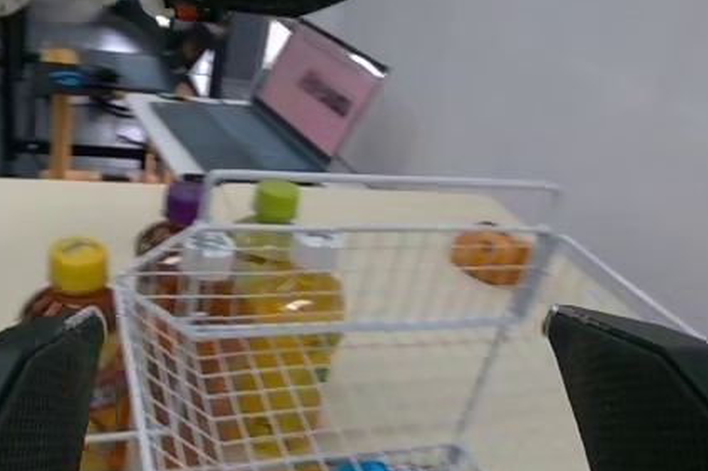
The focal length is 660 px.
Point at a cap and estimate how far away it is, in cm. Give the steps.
Pixel: (78, 258)
Endpoints: (49, 265), (106, 265)
Size in pixels = 106 - 49 = 57 px
Actual size ≈ 2.7 cm
Depth = focal length · actual size / size in pixels = 660 · 2.7 / 57 = 31.3 cm
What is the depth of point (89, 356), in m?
0.094
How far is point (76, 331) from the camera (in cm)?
8.8
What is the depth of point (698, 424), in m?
0.068
